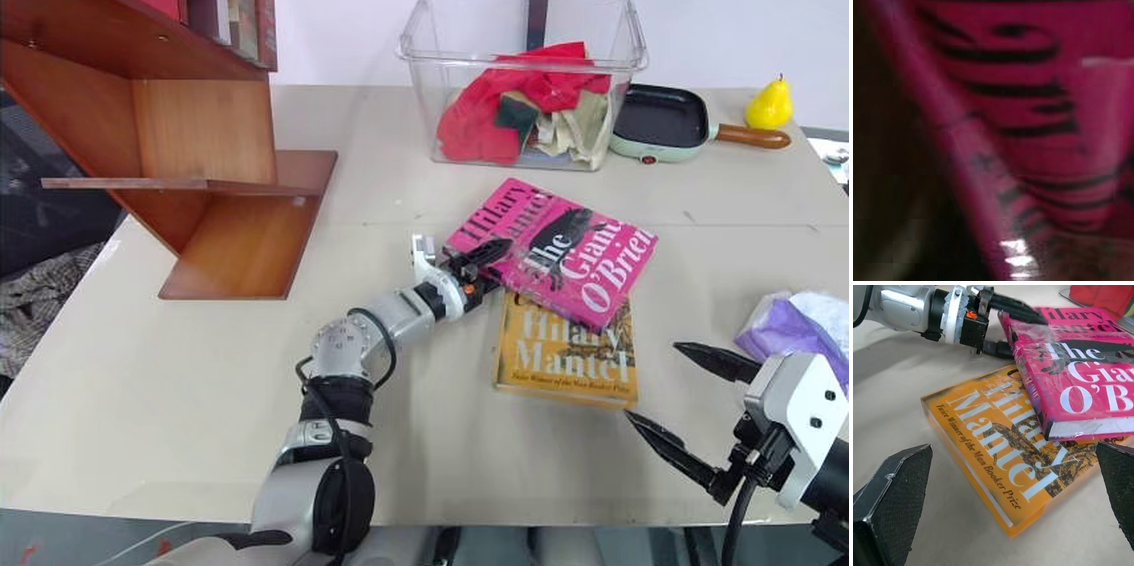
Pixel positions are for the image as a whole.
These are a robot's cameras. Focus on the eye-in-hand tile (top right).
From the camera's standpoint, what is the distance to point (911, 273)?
0.076 meters

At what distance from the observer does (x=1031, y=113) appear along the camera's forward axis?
0.181ft

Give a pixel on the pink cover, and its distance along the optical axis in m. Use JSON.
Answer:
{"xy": [1045, 100], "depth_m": 0.054}

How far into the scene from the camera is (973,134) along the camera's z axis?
2.33 inches

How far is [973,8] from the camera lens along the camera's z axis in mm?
52

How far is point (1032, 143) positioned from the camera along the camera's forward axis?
5.7cm

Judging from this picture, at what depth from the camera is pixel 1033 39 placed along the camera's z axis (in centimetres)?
5.2

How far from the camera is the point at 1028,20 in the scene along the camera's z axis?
0.167 ft
